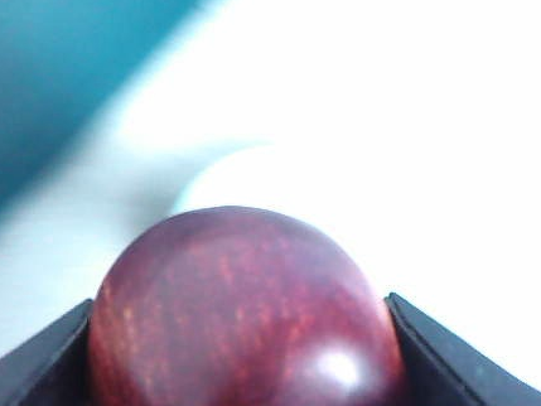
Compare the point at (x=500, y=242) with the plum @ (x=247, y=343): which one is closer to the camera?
The plum @ (x=247, y=343), I think.
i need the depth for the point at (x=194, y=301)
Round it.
9 centimeters, roughly.
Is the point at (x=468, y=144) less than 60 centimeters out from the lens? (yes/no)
yes
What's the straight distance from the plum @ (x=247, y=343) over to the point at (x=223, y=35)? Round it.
Just about 31 centimeters.
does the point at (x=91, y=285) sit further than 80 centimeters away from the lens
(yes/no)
no
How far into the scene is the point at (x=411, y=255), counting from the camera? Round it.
It's 37 centimeters away.
